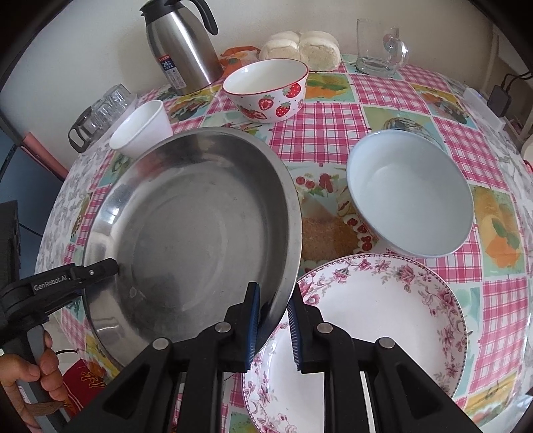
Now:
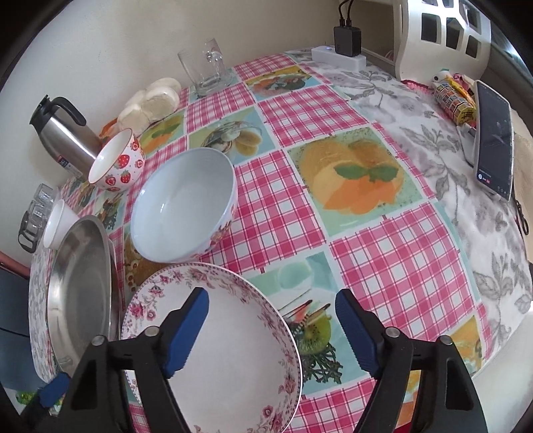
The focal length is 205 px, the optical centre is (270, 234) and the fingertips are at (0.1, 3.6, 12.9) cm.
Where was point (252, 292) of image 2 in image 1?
[454, 308]
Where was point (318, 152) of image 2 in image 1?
[484, 199]
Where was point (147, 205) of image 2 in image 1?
[368, 159]
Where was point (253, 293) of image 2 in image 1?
[454, 310]
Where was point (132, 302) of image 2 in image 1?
[303, 280]
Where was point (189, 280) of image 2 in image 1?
[388, 276]
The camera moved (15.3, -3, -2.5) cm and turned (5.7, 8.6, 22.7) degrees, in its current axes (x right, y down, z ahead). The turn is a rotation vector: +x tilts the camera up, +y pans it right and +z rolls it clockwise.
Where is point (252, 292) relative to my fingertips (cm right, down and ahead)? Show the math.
Same point in image 1: (454, 308)
Lens distortion: too large to triangulate
Depth ≈ 14.6 cm
Right of the camera = (x - centre x) × depth / focal length = (252 - 270) × 14.6 / 205 = -1.3 cm
Down from the camera = (y - centre y) × depth / focal length = (292 - 234) × 14.6 / 205 = 4.1 cm
From the fingertips = (right, down, depth) - fingertips = (-1.3, 4.1, 14.6) - (0.1, 3.6, 12.9) = (-1.4, 0.5, 1.7) cm
Between the fingers? maybe
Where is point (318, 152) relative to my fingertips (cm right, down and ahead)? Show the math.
Same point in image 1: (484, 199)
Lens distortion: too large to triangulate
Depth ≈ 21.2 cm
Right of the camera ≈ 5.4 cm
Down from the camera ≈ -9.2 cm
From the fingertips = (right, down, depth) - fingertips = (5.4, -9.2, 21.2) - (0.1, 3.6, 12.9) = (5.3, -12.8, 8.3) cm
Between the fingers? no
